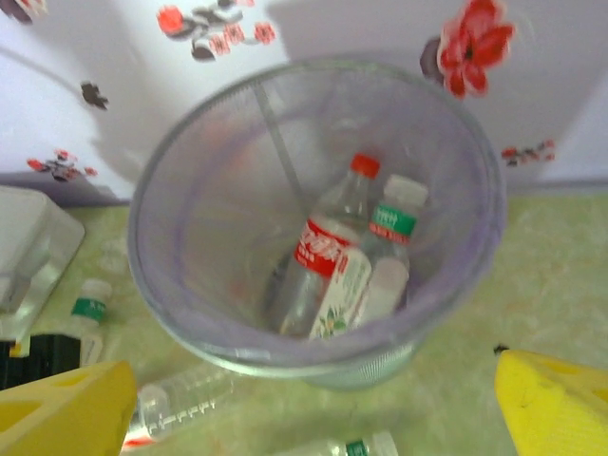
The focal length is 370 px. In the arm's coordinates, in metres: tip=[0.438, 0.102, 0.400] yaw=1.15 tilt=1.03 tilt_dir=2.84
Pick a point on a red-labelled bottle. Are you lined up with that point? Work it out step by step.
Red-labelled bottle: pixel (328, 251)
Going straight down, the gripper lands at: (382, 450)
Offset right in the picture ≈ -0.026 m
Offset up in the picture ≈ 0.168 m
Picture right, in the arm's axes = (cos(yaw), sin(yaw)) = (cos(1.15), sin(1.15)) = (0.408, 0.913)
Picture up, in the arm's axes = (-sin(yaw), cos(yaw)) = (-0.913, 0.408)
Move = offset right × picture right + offset up × picture up = -0.026 × (0.408, 0.913) + 0.168 × (-0.913, 0.408) = (-0.164, 0.045) m
Goal = tip + move = (0.438, 0.102) + (-0.164, 0.045) = (0.274, 0.147) m
Distance to move = √((-0.164)² + 0.045²) = 0.170 m
Lined up (within 0.02 m)? 0.170 ≥ 0.02, so no
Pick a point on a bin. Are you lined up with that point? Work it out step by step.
Bin: pixel (172, 314)
Going straight down, the gripper lands at: (382, 450)
Offset right in the picture ≈ -0.108 m
Offset up in the picture ≈ 0.062 m
Picture right, in the arm's axes = (cos(yaw), sin(yaw)) = (cos(1.15), sin(1.15)) = (0.408, 0.913)
Picture up, in the arm's axes = (-sin(yaw), cos(yaw)) = (-0.913, 0.408)
Move = offset right × picture right + offset up × picture up = -0.108 × (0.408, 0.913) + 0.062 × (-0.913, 0.408) = (-0.101, -0.073) m
Goal = tip + move = (0.438, 0.102) + (-0.101, -0.073) = (0.337, 0.029) m
Distance to move = √((-0.101)² + (-0.073)²) = 0.125 m
Lined up (within 0.02 m)? 0.125 ≥ 0.02, so no
